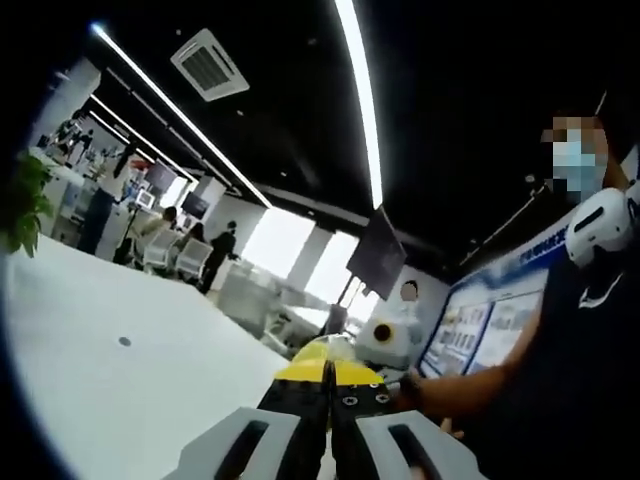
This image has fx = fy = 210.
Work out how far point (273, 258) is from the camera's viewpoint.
5.38m
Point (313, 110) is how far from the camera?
2.04m
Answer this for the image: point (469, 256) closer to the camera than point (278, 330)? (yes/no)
no
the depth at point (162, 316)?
0.59m
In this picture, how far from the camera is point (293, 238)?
5.46m
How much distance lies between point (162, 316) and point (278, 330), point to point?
1.88m
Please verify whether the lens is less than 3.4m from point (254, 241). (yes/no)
no
